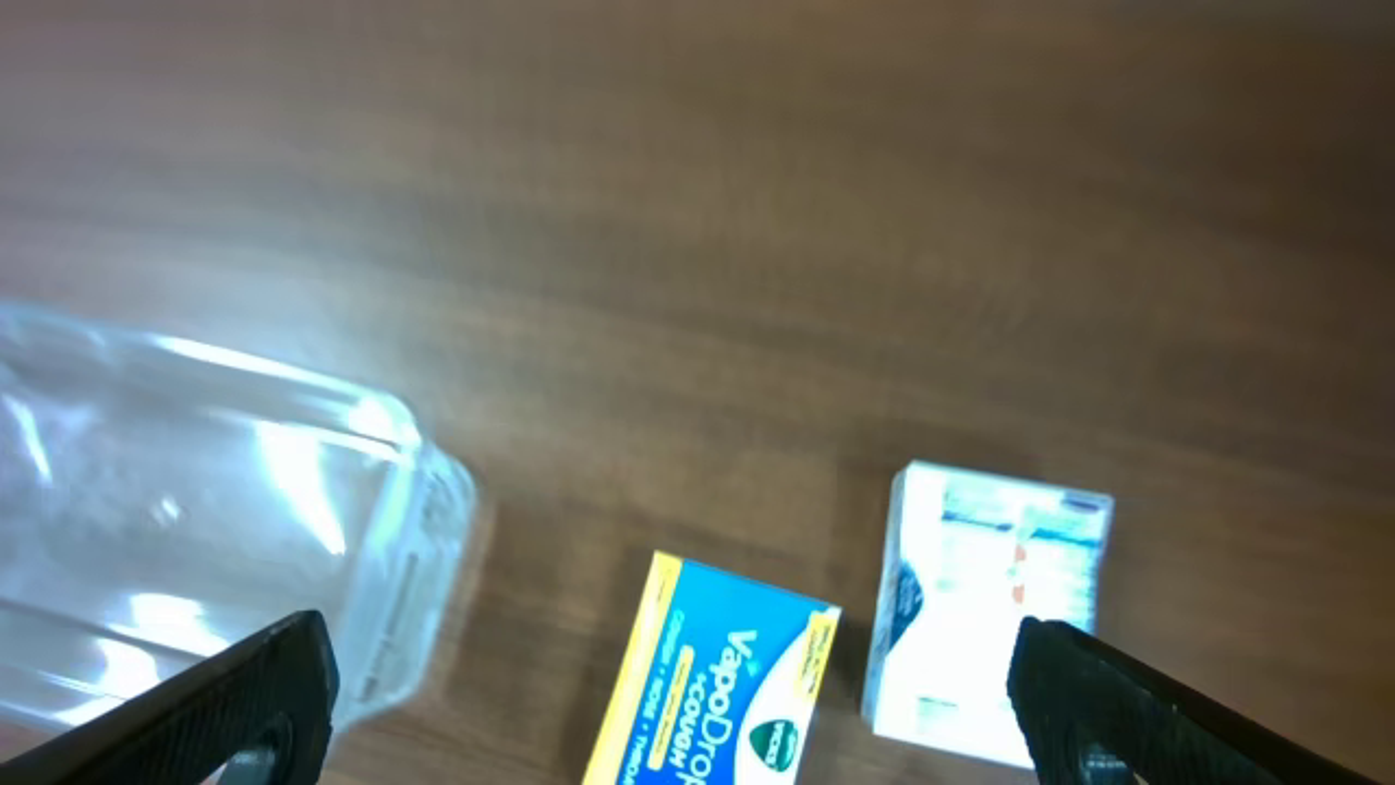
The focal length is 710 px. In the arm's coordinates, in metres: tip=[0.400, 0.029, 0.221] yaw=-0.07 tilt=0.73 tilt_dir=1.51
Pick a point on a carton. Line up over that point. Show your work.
Carton: pixel (709, 687)
Going straight down, the gripper lands at: (697, 623)
Gap right in the picture ~ 0.005 m
Gap up in the picture ~ -0.025 m
Picture right, in the arm's axes = (cos(yaw), sin(yaw)) = (cos(-0.07), sin(-0.07)) = (0.998, -0.070)
Picture up, in the arm's axes = (-sin(yaw), cos(yaw)) = (0.070, 0.998)
Move = gap right * picture right + gap up * picture up = 0.005 * (0.998, -0.070) + (-0.025) * (0.070, 0.998) = (0.003, -0.025) m
Goal = tip + move = (0.400, 0.029) + (0.003, -0.025) = (0.403, 0.004) m
Distance to move = sqrt(0.003**2 + (-0.025)**2) = 0.025 m
Already lined up (within 0.02 m)? 0.025 >= 0.02, so no
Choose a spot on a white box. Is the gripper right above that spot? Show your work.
White box: pixel (981, 600)
Going straight down, the gripper lands at: (697, 623)
Gap right in the picture ~ 0.111 m
Gap up in the picture ~ 0.009 m
Picture right, in the arm's axes = (cos(yaw), sin(yaw)) = (cos(-0.07), sin(-0.07)) = (0.998, -0.070)
Picture up, in the arm's axes = (-sin(yaw), cos(yaw)) = (0.070, 0.998)
Move = gap right * picture right + gap up * picture up = 0.111 * (0.998, -0.070) + 0.009 * (0.070, 0.998) = (0.111, 0.001) m
Goal = tip + move = (0.400, 0.029) + (0.111, 0.001) = (0.511, 0.030) m
Distance to move = sqrt(0.111**2 + 0.001**2) = 0.111 m
Lined up (within 0.02 m)? 0.111 >= 0.02, so no
